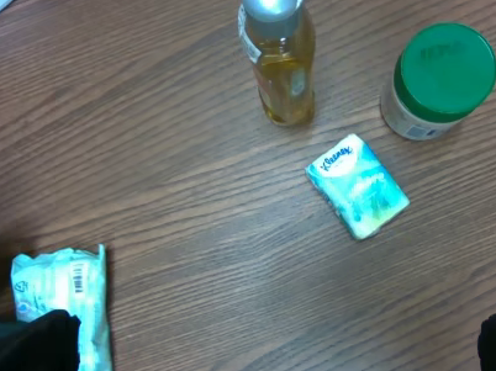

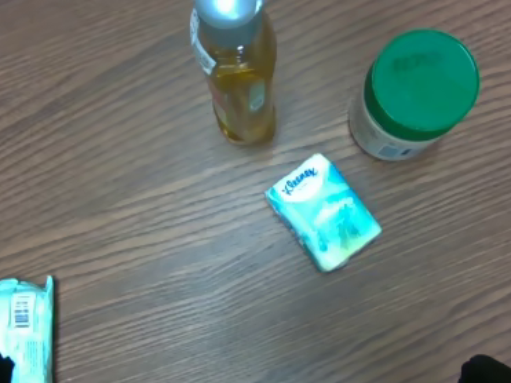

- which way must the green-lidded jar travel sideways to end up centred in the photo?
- Left
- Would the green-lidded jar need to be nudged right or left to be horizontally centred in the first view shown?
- Left
